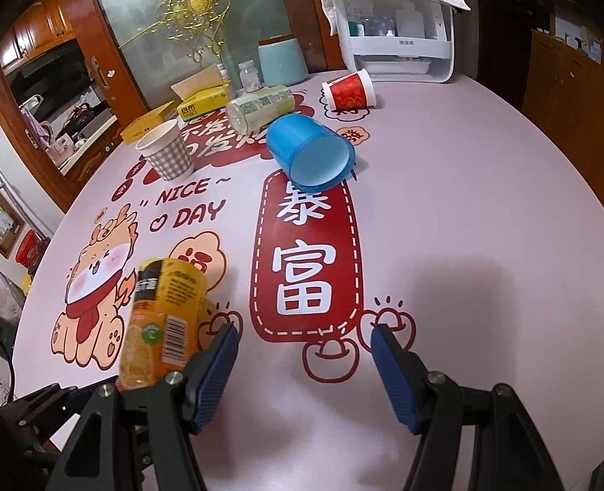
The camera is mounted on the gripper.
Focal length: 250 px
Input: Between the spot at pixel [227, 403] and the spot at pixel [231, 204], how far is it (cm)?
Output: 20.9
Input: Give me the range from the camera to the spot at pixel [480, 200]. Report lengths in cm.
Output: 21.7
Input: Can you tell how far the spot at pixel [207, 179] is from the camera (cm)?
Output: 32.7
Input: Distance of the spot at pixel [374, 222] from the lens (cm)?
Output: 22.4
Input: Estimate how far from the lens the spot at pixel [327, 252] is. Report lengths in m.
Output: 0.214
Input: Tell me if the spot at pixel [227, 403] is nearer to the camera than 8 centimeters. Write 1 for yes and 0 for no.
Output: 0
